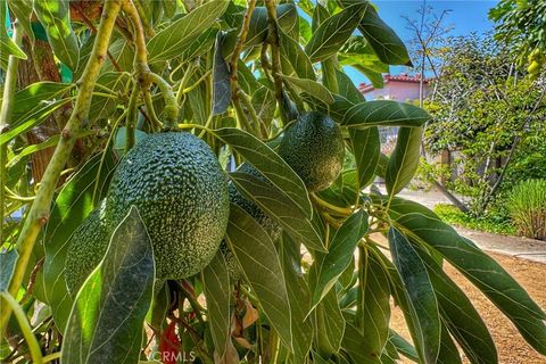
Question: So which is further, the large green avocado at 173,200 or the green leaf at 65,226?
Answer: The green leaf

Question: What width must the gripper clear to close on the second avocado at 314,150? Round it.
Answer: 9 centimeters

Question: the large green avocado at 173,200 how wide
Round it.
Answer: 11 centimeters

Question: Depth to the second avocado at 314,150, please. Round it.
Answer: 72 centimeters

